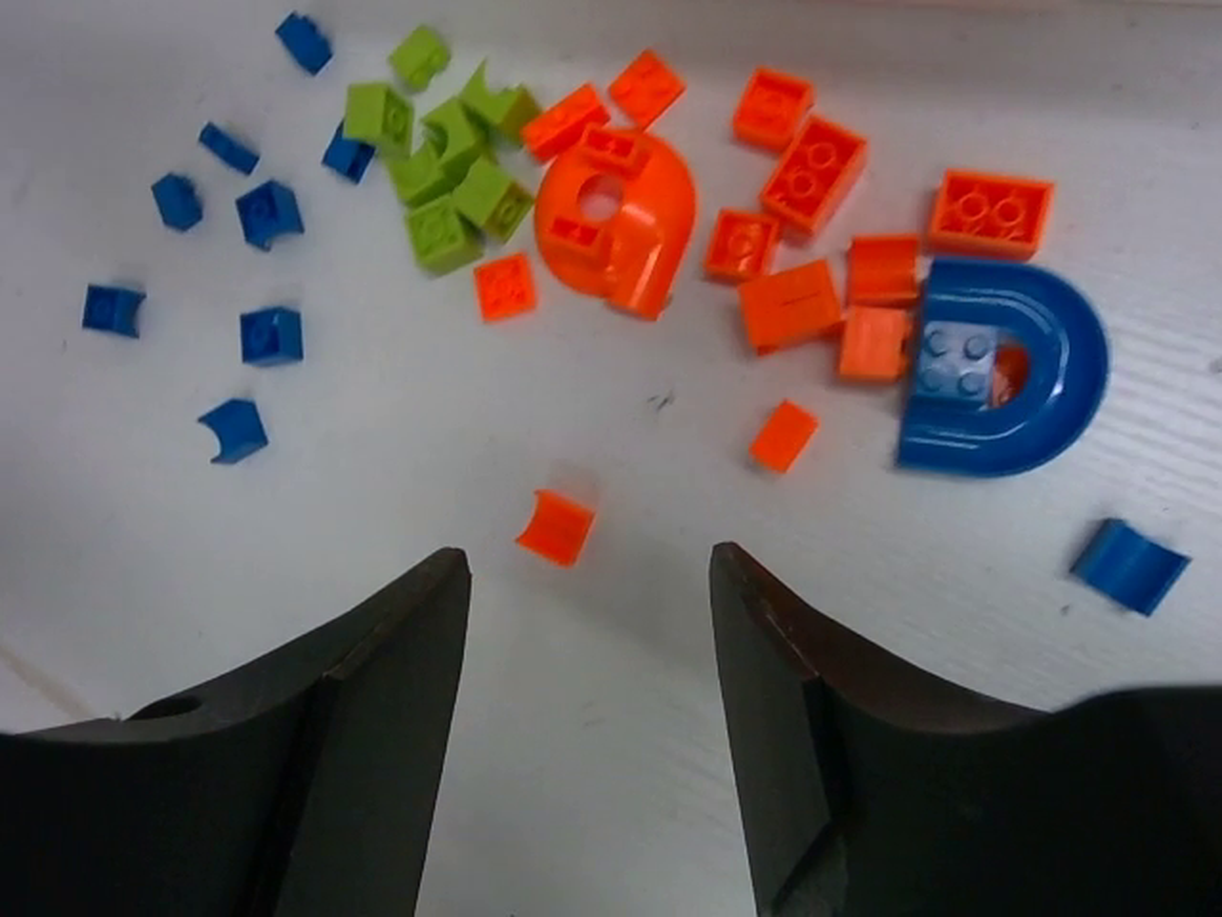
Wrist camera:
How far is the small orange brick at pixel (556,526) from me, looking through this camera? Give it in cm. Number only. 20.6
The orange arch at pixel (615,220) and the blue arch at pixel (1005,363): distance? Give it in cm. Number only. 10.0
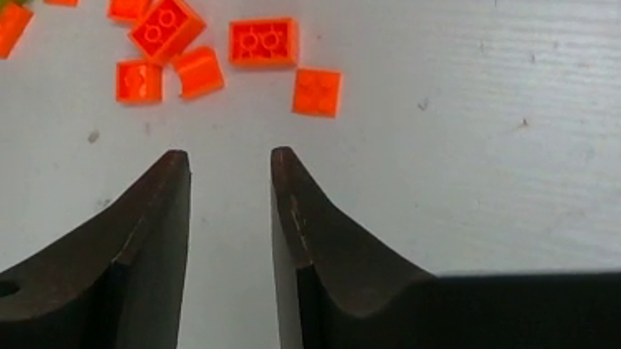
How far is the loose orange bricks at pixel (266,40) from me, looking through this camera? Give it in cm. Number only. 23.6
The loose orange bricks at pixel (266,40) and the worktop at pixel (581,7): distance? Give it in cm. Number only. 10.5
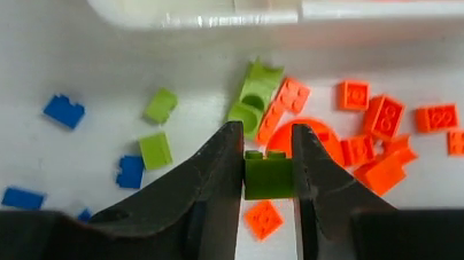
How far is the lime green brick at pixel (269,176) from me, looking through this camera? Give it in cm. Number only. 12.7
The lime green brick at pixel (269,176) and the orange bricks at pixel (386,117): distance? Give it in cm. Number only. 14.8
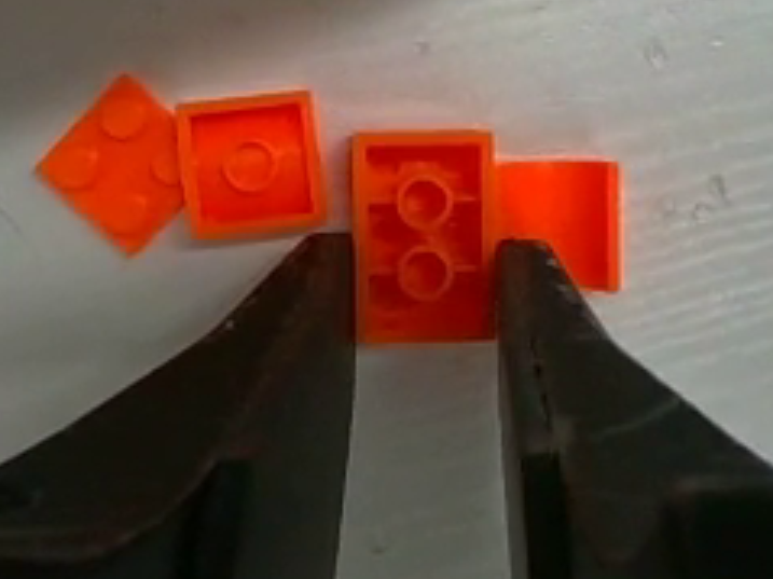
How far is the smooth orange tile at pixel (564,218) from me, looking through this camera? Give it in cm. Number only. 15.5
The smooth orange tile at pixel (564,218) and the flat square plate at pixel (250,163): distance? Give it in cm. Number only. 3.8
